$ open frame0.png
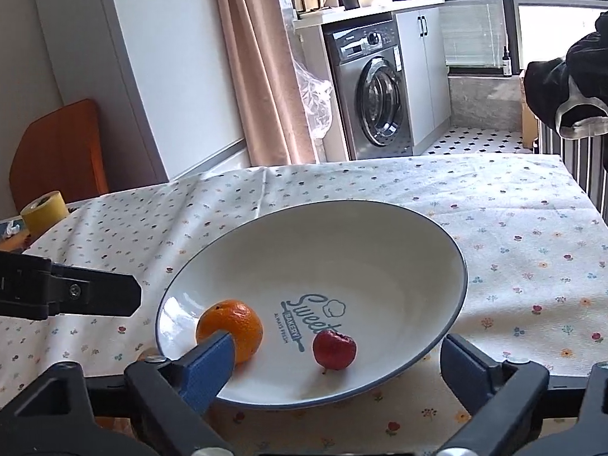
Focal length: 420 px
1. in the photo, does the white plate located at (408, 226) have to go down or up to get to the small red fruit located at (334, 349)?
Down.
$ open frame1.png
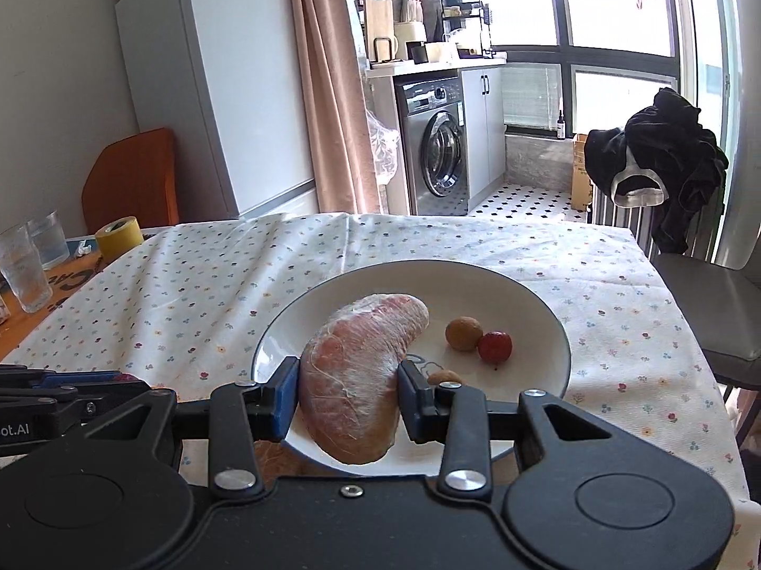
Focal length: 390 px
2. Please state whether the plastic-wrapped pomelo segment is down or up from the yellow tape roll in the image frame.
Down.
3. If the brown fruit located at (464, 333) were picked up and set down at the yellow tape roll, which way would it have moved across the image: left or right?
Left.
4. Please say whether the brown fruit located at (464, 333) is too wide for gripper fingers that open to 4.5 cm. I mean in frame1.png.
No.
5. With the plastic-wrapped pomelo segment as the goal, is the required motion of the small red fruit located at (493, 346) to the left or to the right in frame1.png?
Left.
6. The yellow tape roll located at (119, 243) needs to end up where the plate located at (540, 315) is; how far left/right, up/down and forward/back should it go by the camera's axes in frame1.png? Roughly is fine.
50 cm right, 8 cm down, 30 cm back.
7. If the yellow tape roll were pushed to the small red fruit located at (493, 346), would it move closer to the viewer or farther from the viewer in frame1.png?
Closer.
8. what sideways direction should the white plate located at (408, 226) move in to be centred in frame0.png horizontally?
Left.
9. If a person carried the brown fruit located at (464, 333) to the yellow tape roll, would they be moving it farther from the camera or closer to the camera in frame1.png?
Farther.
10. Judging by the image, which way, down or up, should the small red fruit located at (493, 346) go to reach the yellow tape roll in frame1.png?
Up.
